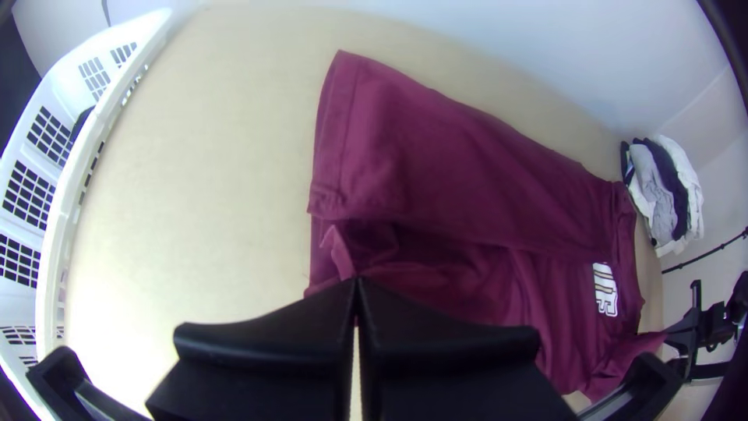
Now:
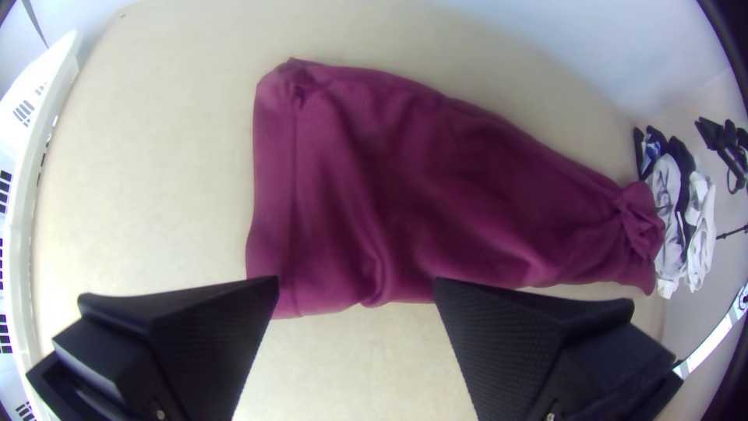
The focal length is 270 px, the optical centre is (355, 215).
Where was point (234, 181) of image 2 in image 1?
[300, 110]
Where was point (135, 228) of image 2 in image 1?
[222, 128]
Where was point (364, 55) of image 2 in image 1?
[385, 59]
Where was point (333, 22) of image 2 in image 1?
[366, 38]
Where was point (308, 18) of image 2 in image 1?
[349, 33]
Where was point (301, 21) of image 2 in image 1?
[344, 34]
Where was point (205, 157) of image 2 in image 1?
[282, 96]
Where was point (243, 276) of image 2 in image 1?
[300, 160]
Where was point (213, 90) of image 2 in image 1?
[288, 63]
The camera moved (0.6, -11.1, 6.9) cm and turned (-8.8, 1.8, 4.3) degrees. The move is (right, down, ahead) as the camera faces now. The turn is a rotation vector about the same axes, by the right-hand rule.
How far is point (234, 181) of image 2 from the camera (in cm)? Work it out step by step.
In image 1: (300, 110)
Lens distortion: too large to triangulate
Estimated depth ≈ 15.2 cm
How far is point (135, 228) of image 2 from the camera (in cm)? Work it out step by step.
In image 1: (222, 128)
Lens distortion: too large to triangulate
Estimated depth ≈ 13.0 cm
